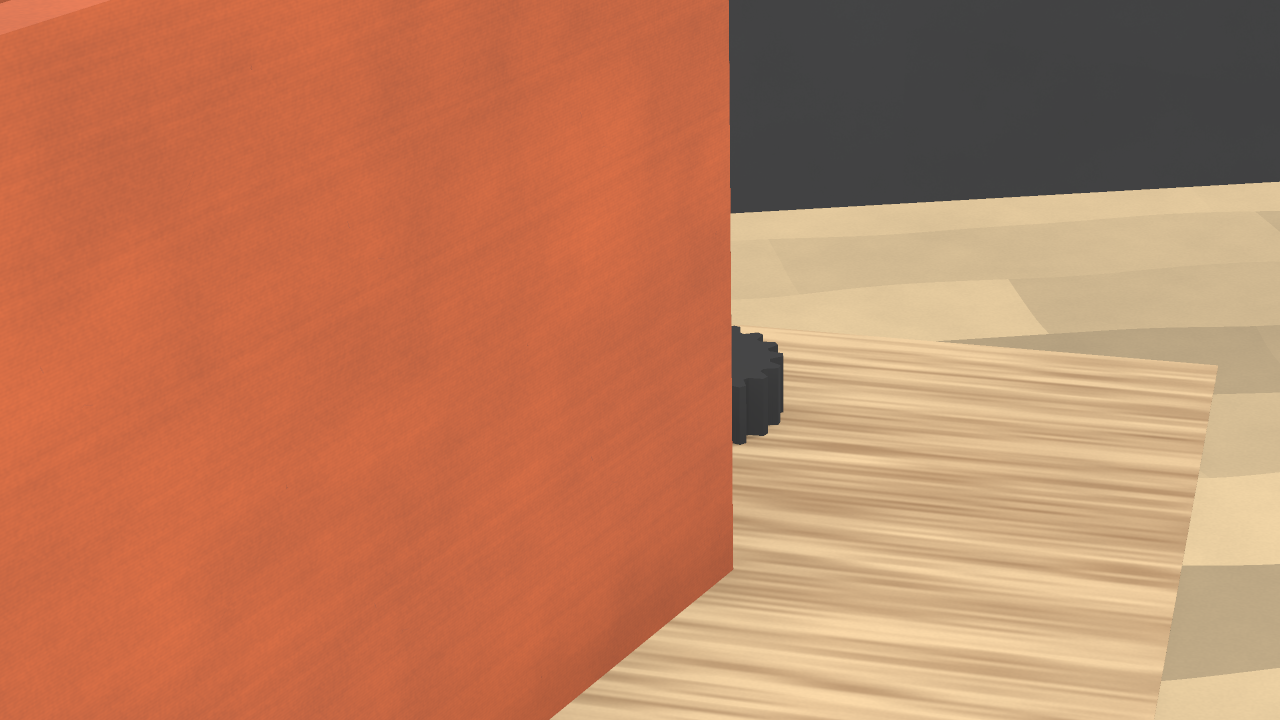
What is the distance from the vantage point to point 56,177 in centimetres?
34.4

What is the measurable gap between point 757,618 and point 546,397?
8.9cm

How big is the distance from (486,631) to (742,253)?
29.8 centimetres

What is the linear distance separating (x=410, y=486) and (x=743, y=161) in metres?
0.675

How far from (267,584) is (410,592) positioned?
1.66 inches

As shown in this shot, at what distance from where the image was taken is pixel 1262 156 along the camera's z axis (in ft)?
3.682

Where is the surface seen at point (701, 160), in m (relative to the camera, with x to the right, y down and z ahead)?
(0.013, -0.041, 0.503)

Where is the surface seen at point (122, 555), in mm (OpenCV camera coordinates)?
(-78, 30, 371)

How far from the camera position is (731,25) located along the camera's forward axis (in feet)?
3.511

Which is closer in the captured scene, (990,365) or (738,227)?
(990,365)

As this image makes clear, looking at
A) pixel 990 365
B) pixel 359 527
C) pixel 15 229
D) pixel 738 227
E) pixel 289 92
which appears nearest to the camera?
pixel 15 229

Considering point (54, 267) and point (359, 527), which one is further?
point (359, 527)

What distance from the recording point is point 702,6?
0.492 metres

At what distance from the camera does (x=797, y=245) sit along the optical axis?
75.0 centimetres

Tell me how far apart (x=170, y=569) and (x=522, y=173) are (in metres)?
0.107

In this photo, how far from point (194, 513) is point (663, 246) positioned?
0.143 m

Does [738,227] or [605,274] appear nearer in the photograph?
[605,274]

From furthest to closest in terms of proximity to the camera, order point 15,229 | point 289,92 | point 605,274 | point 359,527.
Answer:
point 605,274
point 359,527
point 289,92
point 15,229

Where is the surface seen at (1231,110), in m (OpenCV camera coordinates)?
(0.269, -0.113, 1.112)

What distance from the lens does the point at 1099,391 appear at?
0.639 meters

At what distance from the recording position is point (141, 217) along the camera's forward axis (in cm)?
36.1

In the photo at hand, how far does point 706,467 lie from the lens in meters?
0.530

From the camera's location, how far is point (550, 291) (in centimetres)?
46.2
